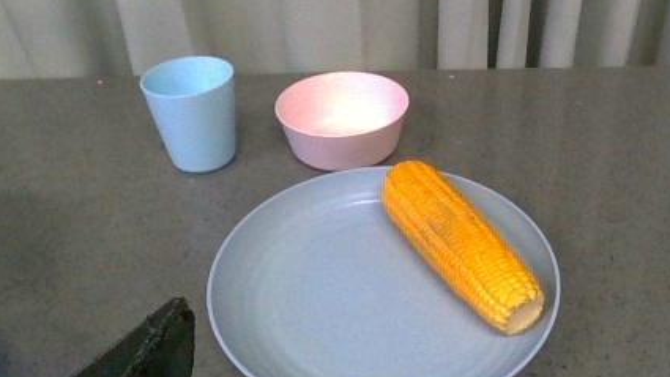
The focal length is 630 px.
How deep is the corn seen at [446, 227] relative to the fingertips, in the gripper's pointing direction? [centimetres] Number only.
26.7
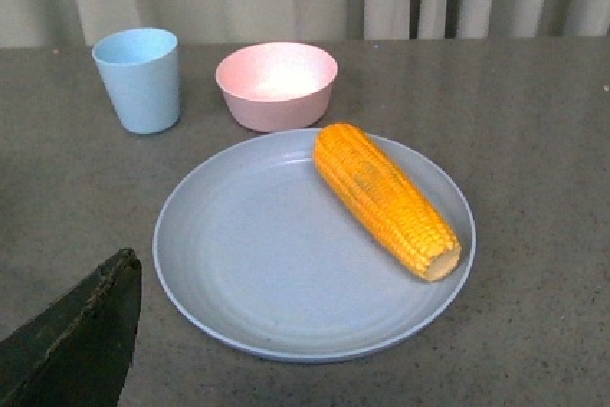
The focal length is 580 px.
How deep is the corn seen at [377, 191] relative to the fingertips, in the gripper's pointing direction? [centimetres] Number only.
25.9
